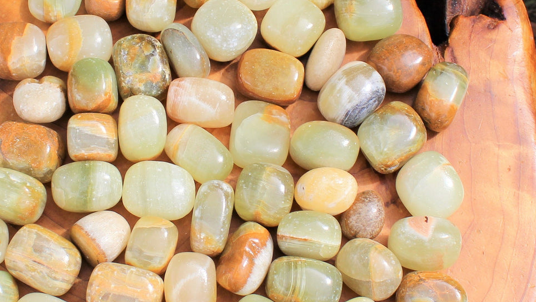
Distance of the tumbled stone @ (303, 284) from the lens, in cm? 29.6 cm
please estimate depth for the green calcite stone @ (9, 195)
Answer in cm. 29.8 cm
